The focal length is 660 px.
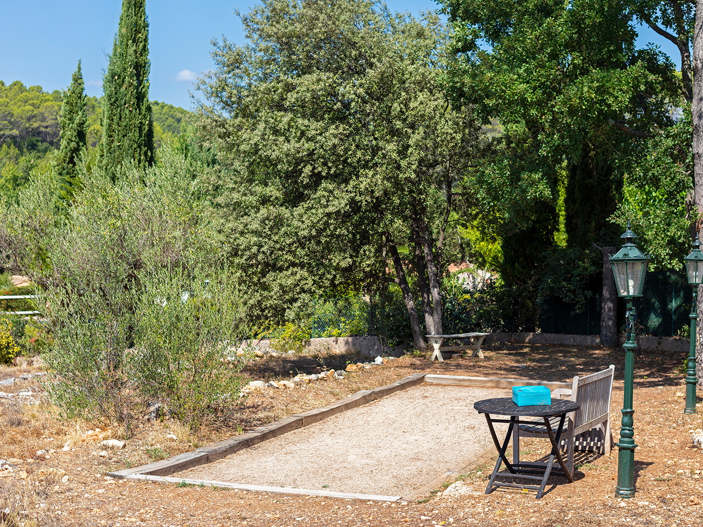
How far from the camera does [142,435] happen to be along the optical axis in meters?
8.26

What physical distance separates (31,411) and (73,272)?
2.13m

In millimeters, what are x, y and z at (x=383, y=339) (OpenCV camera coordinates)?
(852, 2053, 17817)

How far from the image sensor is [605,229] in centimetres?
1851

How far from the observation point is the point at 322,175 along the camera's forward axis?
1364cm

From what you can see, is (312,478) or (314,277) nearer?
(312,478)

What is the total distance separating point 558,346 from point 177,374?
12.6m

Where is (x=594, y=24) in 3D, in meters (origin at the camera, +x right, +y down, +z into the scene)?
(4.38, -4.31, 11.90)

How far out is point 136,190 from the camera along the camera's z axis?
1391 centimetres

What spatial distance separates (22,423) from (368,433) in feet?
15.1

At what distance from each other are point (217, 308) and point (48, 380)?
93.3 inches

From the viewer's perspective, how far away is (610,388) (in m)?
7.19

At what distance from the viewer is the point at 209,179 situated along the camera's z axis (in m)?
15.4

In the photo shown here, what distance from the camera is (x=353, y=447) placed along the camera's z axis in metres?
8.23

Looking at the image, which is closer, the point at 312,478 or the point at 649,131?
the point at 312,478

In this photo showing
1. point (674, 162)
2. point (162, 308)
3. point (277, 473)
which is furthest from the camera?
point (674, 162)

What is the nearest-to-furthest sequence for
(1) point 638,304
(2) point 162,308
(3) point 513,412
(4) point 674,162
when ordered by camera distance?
1. (3) point 513,412
2. (2) point 162,308
3. (4) point 674,162
4. (1) point 638,304

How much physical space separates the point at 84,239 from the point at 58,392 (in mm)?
2280

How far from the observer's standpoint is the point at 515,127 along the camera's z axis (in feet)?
47.0

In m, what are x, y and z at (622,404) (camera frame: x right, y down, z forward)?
(4.03, 2.10, 9.81)

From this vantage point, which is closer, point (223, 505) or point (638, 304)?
point (223, 505)

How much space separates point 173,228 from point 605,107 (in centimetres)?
840

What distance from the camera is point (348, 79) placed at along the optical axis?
14284 mm
